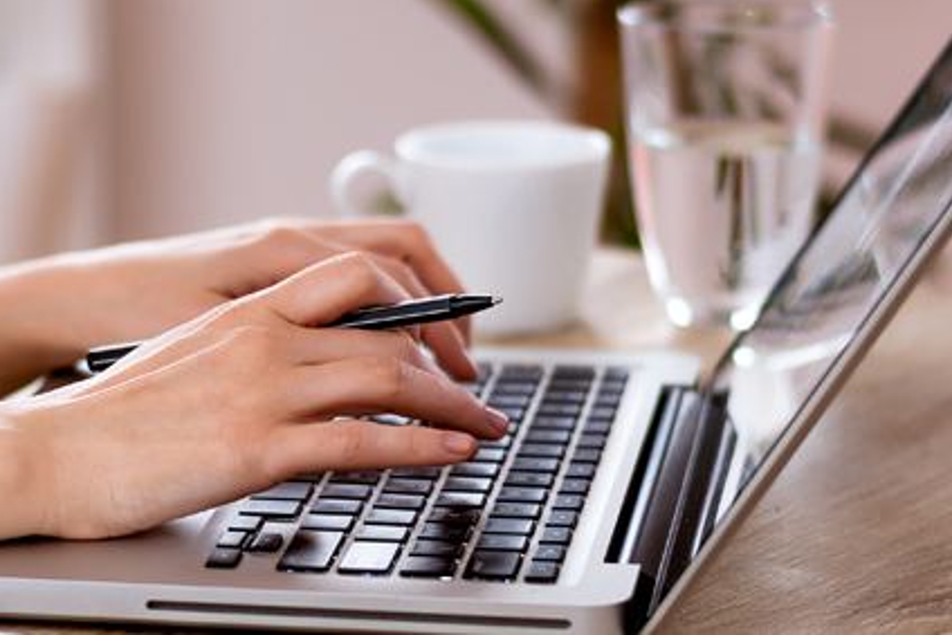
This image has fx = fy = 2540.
please estimate depth for the black pen
[centimetres] Roughly is fine. Reply in plain English. -> It's about 81 centimeters away.
Given the laptop keyboard and the white mug, return the one closer to the camera. Reply in plain English. -> The laptop keyboard is nearer.
quick q: the point at (174, 382) farther from cam than the point at (236, 252)? (Y/N) -> N
Does the drinking glass sit beyond the 300 centimeters mark from the camera? (Y/N) -> N
what depth is the point at (719, 274) at
[centimetres] Roughly is fine. Reply in plain English. -> The camera is 106 centimeters from the point at (719, 274).
The point at (23, 346) closer than 200 centimeters to the lens? (Y/N) -> Y
